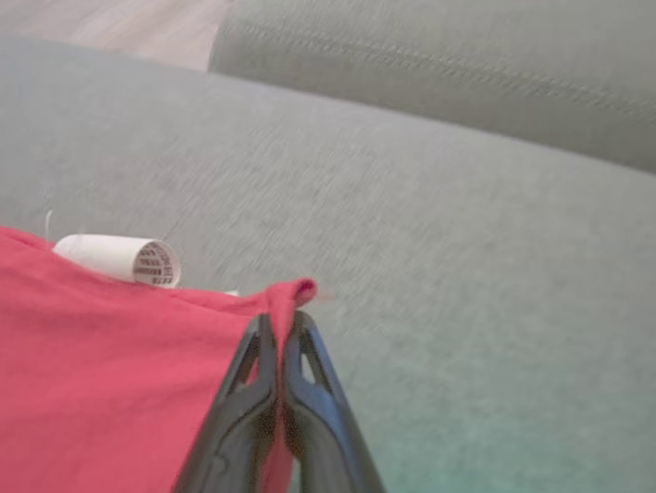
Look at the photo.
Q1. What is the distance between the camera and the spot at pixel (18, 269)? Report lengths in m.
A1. 0.133 m

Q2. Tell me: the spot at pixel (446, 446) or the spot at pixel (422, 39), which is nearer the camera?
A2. the spot at pixel (446, 446)

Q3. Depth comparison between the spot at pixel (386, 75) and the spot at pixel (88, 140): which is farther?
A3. the spot at pixel (386, 75)

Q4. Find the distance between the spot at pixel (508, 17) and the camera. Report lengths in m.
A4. 0.361 m

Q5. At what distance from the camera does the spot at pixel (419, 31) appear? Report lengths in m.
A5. 0.363 m

